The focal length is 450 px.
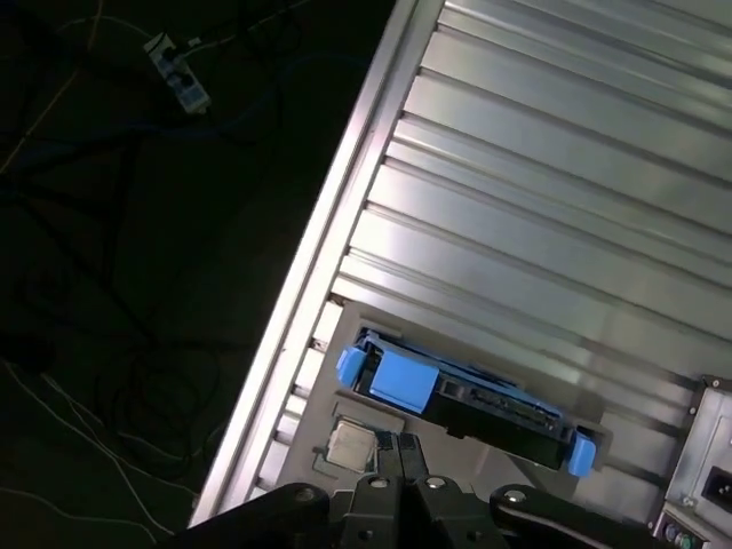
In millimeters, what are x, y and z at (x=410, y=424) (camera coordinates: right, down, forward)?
(34, 111, 347)

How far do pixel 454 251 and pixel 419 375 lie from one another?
18.0 cm

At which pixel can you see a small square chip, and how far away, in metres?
[347, 444], 0.340 metres

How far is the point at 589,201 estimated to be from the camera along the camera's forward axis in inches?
14.25

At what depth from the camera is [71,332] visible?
1.217 meters

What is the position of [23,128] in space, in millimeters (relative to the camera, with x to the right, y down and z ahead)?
(-938, -417, 1225)

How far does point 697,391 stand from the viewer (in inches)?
13.82

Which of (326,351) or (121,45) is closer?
(326,351)

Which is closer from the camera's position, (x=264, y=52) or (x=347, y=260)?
(x=347, y=260)

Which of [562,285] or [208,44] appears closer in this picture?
[562,285]

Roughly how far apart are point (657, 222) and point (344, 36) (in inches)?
43.69

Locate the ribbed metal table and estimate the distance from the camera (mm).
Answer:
[548, 173], 364 mm

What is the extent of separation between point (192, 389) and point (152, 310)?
238 mm

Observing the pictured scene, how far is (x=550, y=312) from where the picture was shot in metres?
0.359

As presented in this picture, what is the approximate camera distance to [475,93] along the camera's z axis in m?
0.368

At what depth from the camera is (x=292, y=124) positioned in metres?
1.221

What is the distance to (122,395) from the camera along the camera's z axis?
1212 millimetres

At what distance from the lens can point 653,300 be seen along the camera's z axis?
357mm

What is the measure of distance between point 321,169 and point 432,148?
0.885 m
